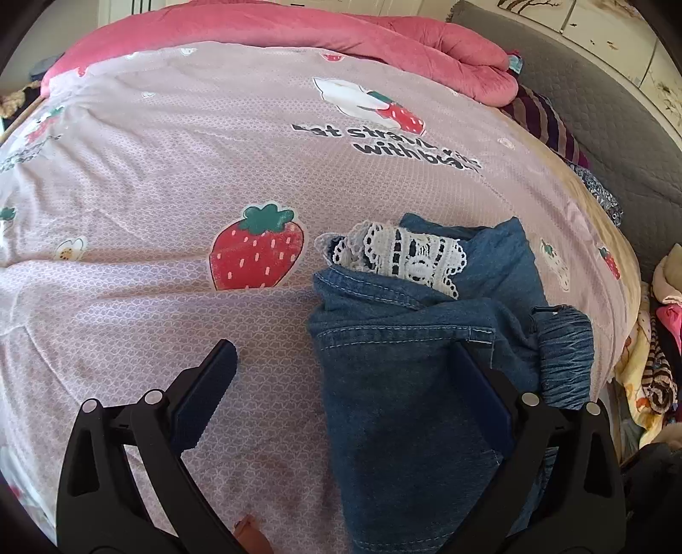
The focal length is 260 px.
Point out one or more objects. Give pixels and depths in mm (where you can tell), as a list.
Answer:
- strawberry-print bedsheet [171, 171]: 165 mm
- grey padded headboard [618, 107]
- pink quilt [384, 56]: 462 mm
- gathered waistband [567, 354]

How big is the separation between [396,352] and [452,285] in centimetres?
5.4

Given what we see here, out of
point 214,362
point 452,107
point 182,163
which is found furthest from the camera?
point 452,107

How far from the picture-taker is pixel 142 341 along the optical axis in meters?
0.104

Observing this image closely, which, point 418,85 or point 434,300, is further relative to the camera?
point 418,85

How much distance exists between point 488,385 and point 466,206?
0.200m

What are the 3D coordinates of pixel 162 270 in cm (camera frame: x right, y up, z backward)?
(-10.3, 0.1, -12.6)

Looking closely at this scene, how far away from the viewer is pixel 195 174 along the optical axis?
16.9 cm

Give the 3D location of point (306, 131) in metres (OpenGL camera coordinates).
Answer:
(-0.033, 0.136, -0.226)

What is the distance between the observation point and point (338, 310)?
10.5cm

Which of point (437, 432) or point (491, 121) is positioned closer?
point (437, 432)

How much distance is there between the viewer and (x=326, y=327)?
100mm

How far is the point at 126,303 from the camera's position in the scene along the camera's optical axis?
4.31 inches

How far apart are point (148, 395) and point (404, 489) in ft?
0.321

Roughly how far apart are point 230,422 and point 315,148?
0.214 metres

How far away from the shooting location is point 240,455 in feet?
0.296

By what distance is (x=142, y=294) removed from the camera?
11.6cm

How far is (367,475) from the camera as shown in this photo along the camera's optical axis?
0.076 meters
